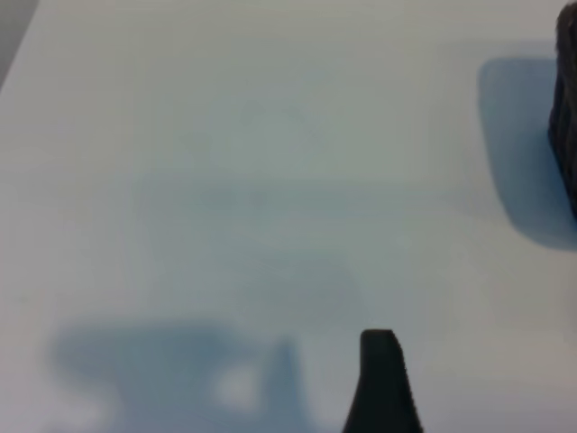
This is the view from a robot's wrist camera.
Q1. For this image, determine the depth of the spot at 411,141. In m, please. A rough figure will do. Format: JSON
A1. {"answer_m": 0.29}

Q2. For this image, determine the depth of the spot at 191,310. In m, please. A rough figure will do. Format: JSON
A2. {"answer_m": 0.23}

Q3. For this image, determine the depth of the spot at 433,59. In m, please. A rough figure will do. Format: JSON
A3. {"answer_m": 0.33}

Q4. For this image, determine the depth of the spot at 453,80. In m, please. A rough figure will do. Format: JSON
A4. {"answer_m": 0.32}

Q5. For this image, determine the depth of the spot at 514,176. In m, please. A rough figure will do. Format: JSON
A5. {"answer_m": 0.28}

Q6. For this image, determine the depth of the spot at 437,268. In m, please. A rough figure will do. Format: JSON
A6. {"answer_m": 0.24}

